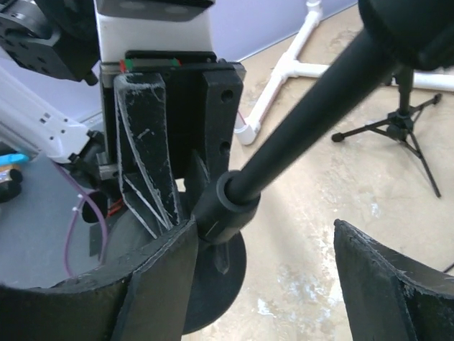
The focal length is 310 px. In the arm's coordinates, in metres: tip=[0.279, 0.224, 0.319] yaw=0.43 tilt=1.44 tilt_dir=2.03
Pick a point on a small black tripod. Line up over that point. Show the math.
Small black tripod: at (399, 121)
Spot straight below the gripper: (266, 227)
Offset right in the image: about 0.129 m
Offset up in the image: about 0.257 m
Image right, in the arm's axes = (cos(yaw), sin(yaw)) = (cos(0.43), sin(0.43)) = (0.909, 0.417)
Image up, in the arm's axes = (-sin(yaw), cos(yaw)) = (-0.417, 0.909)
Move = offset right * image right + offset up * image up = 0.129 * (0.909, 0.417) + 0.257 * (-0.417, 0.909) = (0.010, 0.287) m
Goal = tip + move = (0.279, 0.224) + (0.010, 0.287) = (0.289, 0.511) m
Length of the move = sqrt(0.010^2 + 0.287^2) = 0.287 m
Lined up already (within 0.02 m)? 0.287 >= 0.02, so no
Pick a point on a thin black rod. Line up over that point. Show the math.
Thin black rod: at (363, 67)
Spot straight below the gripper: (266, 227)
Offset right in the image: about 0.047 m
Offset up in the image: about -0.014 m (as if seen from straight overhead; perspective puts the point's pixel above the landing spot)
Image right, in the arm's axes = (cos(yaw), sin(yaw)) = (cos(0.43), sin(0.43)) = (0.909, 0.417)
Image up, in the arm's axes = (-sin(yaw), cos(yaw)) = (-0.417, 0.909)
Move = offset right * image right + offset up * image up = 0.047 * (0.909, 0.417) + (-0.014) * (-0.417, 0.909) = (0.049, 0.007) m
Goal = tip + move = (0.279, 0.224) + (0.049, 0.007) = (0.328, 0.231) m
Length of the move = sqrt(0.049^2 + 0.007^2) = 0.049 m
Lined up already (within 0.02 m)? 0.049 >= 0.02, so no
